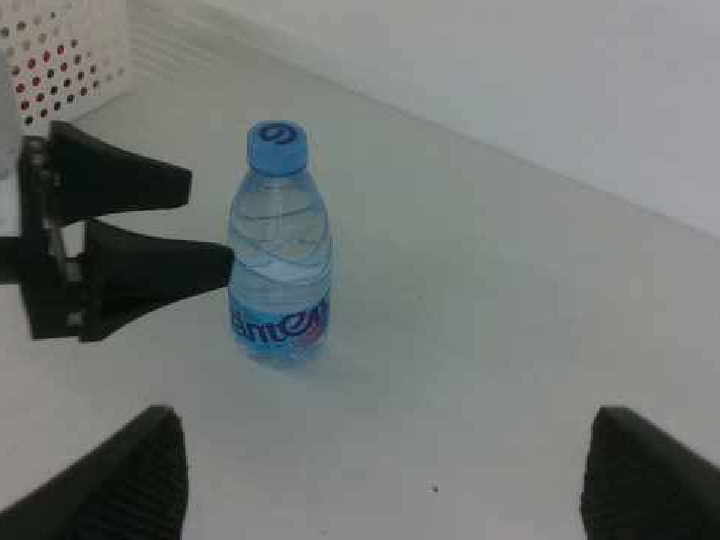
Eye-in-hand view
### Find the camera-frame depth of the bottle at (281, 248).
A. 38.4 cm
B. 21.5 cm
A.

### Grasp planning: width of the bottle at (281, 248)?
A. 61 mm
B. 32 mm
A.

